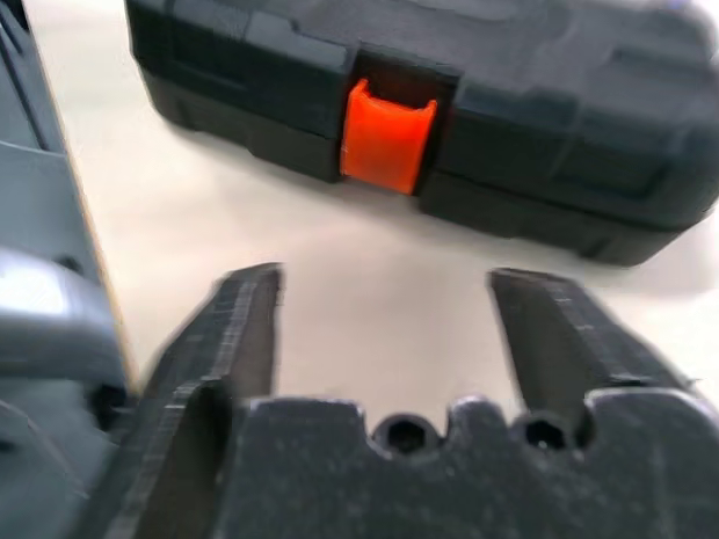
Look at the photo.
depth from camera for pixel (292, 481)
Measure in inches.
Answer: Estimated at 2.0 in.
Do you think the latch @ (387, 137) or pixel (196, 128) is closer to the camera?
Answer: The latch @ (387, 137) is closest.
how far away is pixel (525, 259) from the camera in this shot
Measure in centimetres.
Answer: It's 18.0 cm away.
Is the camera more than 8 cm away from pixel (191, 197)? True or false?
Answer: true
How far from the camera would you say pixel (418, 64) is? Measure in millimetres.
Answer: Somewhere near 149 mm.
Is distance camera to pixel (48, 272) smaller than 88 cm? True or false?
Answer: true
